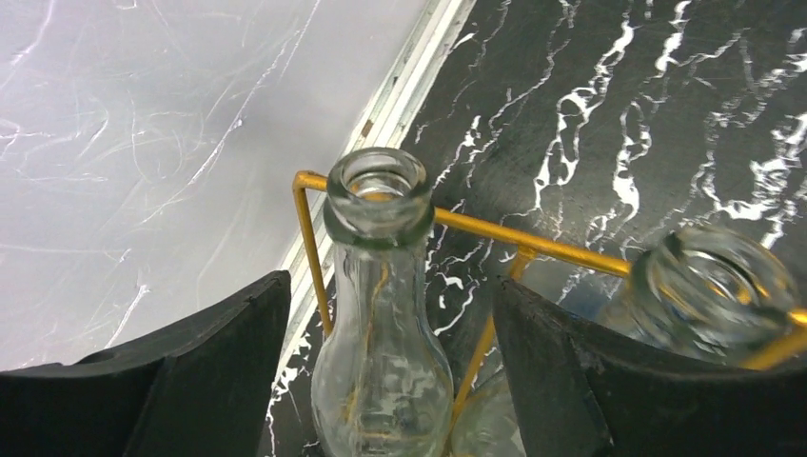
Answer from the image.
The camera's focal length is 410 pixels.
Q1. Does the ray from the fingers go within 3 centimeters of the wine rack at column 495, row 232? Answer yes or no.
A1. No

